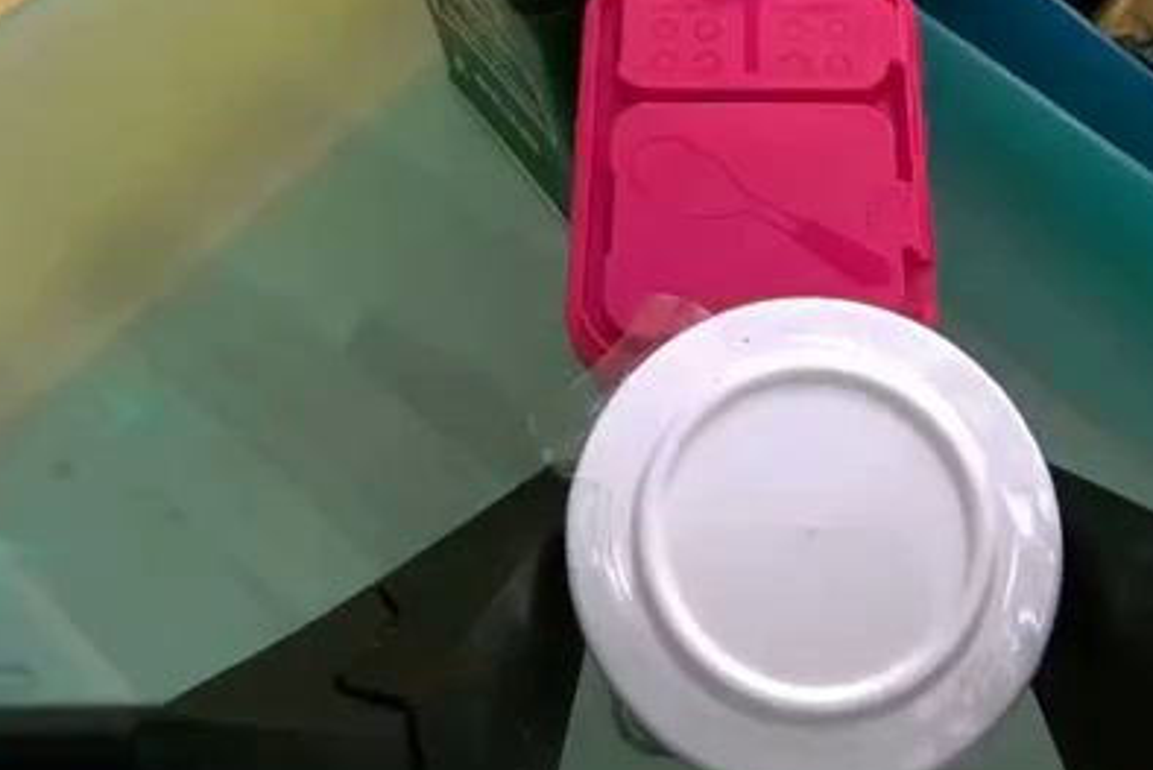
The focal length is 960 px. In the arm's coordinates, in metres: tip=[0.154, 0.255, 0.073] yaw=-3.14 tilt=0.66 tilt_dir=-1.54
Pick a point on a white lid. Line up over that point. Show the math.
White lid: pixel (815, 540)
Spot straight below the gripper: (813, 511)
Error right in the picture ≈ -0.003 m
Error up in the picture ≈ -0.006 m
Picture right, in the arm's axes = (cos(yaw), sin(yaw)) = (cos(-3.14), sin(-3.14)) = (-1.000, -0.002)
Picture up, in the arm's axes = (-sin(yaw), cos(yaw)) = (0.002, -1.000)
Move = error right × picture right + error up × picture up = -0.003 × (-1.000, -0.002) + (-0.006) × (0.002, -1.000) = (0.003, 0.006) m
New position = tip + move = (0.154, 0.255) + (0.003, 0.006) = (0.157, 0.261) m
Distance to move = √(0.003² + 0.006²) = 0.007 m
Lined up before the move (within 0.02 m)? 0.007 < 0.02, so yes
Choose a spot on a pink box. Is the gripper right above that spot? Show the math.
Pink box: pixel (753, 133)
Spot straight below the gripper: (813, 511)
Error right in the picture ≈ -0.007 m
Error up in the picture ≈ 0.053 m
Picture right, in the arm's axes = (cos(yaw), sin(yaw)) = (cos(-3.14), sin(-3.14)) = (-1.000, -0.002)
Picture up, in the arm's axes = (-sin(yaw), cos(yaw)) = (0.002, -1.000)
Move = error right × picture right + error up × picture up = -0.007 × (-1.000, -0.002) + 0.053 × (0.002, -1.000) = (0.007, -0.053) m
New position = tip + move = (0.154, 0.255) + (0.007, -0.053) = (0.161, 0.202) m
Distance to move = √(0.007² + (-0.053)²) = 0.053 m
Lined up (within 0.02 m)? 0.053 ≥ 0.02, so no
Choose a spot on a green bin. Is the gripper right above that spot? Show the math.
Green bin: pixel (144, 385)
Spot straight below the gripper: (813, 511)
Error right in the picture ≈ -0.137 m
Error up in the picture ≈ 0.038 m
Picture right, in the arm's axes = (cos(yaw), sin(yaw)) = (cos(-3.14), sin(-3.14)) = (-1.000, -0.002)
Picture up, in the arm's axes = (-sin(yaw), cos(yaw)) = (0.002, -1.000)
Move = error right × picture right + error up × picture up = -0.137 × (-1.000, -0.002) + 0.038 × (0.002, -1.000) = (0.137, -0.038) m
New position = tip + move = (0.154, 0.255) + (0.137, -0.038) = (0.291, 0.217) m
Distance to move = √(0.137² + (-0.038)²) = 0.142 m
Lined up (within 0.02 m)? 0.142 ≥ 0.02, so no
